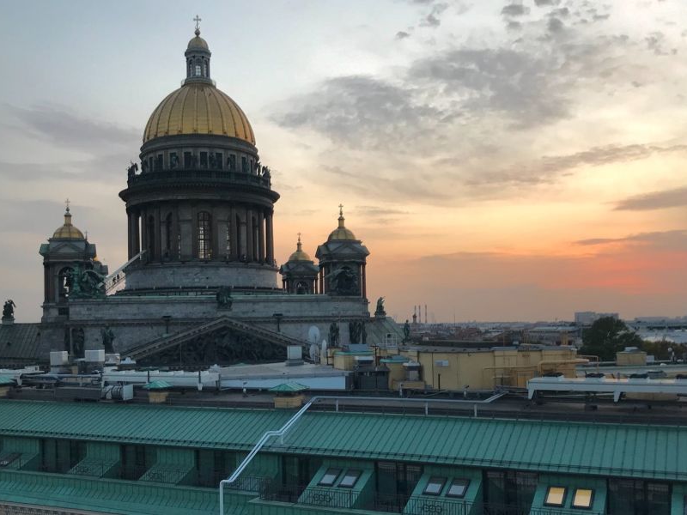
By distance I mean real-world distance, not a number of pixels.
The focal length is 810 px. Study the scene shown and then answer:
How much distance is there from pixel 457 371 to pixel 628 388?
43.0 feet

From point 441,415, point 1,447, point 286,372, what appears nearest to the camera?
point 441,415

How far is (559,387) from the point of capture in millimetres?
28298

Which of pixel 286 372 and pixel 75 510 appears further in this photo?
pixel 286 372

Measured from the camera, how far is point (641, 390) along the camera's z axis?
26938 mm

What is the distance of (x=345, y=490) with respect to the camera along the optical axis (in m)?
24.3

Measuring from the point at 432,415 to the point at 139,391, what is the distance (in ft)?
53.1

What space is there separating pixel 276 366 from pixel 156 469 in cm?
3311

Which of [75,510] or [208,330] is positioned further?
[208,330]

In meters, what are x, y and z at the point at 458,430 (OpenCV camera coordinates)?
(3.55, 5.35, 24.98)

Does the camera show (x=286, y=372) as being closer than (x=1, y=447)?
No

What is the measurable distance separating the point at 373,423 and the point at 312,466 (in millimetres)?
2396

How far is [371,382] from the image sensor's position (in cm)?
3929

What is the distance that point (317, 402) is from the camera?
1206 inches

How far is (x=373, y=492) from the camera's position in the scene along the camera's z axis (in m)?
24.5

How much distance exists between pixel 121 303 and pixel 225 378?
34.2 metres

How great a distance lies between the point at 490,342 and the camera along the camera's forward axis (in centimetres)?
5023

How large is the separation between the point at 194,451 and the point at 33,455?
7.28 m

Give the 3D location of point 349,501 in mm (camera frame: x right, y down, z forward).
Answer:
(169, 7205, 23953)

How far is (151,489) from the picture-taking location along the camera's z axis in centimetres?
2720

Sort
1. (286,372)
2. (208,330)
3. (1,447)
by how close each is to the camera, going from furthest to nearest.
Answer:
(208,330) → (286,372) → (1,447)

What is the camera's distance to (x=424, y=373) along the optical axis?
40266 mm

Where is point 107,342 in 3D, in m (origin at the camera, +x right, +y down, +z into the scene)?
(-22.05, 7.93, 77.12)
